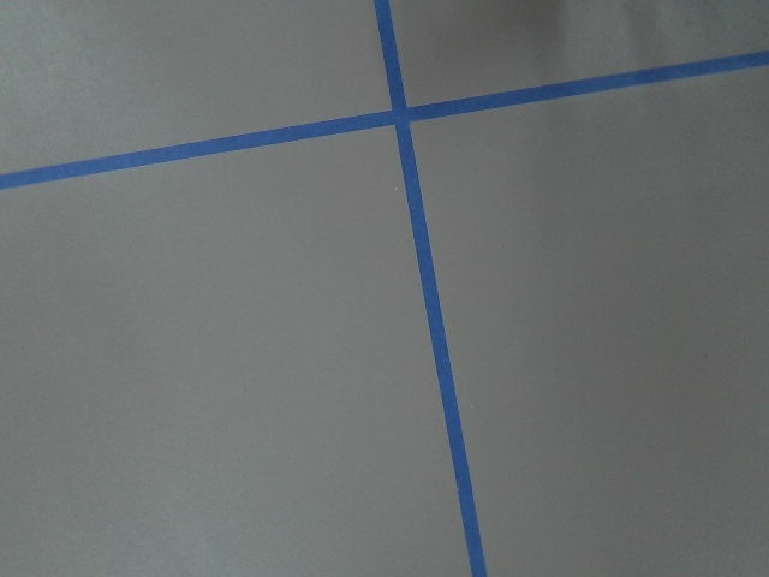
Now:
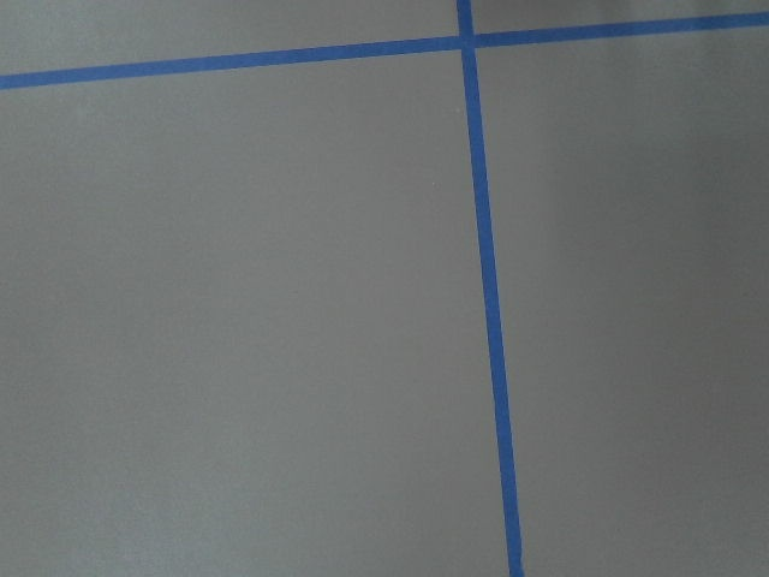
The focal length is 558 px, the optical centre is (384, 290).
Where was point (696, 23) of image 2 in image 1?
[636, 77]
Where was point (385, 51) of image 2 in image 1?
[316, 132]
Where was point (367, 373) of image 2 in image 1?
[324, 467]
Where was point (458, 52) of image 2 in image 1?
[392, 127]
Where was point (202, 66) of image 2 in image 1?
[128, 163]
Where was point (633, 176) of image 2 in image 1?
[582, 241]
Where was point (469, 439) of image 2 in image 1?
[434, 526]
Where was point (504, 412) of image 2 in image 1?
[467, 496]
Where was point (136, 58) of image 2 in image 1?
[58, 159]
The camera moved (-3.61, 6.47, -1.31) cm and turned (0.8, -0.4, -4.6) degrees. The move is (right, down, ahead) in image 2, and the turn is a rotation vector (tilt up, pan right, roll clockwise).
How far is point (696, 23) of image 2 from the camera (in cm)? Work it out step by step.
Match in image 1: (636, 77)
Lens distortion: small
With the camera's turn undone = (636, 77) rotated by (-0.8, 0.4, 4.6) degrees = (655, 106)
Disparity in y = 106 − 23 = 83 px
Pixels from centre = 106 − 290 = -184 px
Depth = (focal length × move down − pixels from centre × move ahead) / disparity = (558 × 6.47 − (-184) × (-1.31)) / 83 = (3610.26 − 241.04) / 83 = 3369.22 / 83 = 40.6 cm
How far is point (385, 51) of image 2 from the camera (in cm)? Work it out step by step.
Match in image 1: (316, 132)
Lens distortion: small
With the camera's turn undone = (316, 132) rotated by (-0.8, 0.4, 4.6) degrees = (333, 136)
Disparity in y = 136 − 51 = 85 px
Pixels from centre = 136 − 290 = -154 px
Depth = (focal length × move down − pixels from centre × move ahead) / disparity = (558 × 6.47 − (-154) × (-1.31)) / 85 = (3610.26 − 201.74) / 85 = 3408.52 / 85 = 40.1 cm
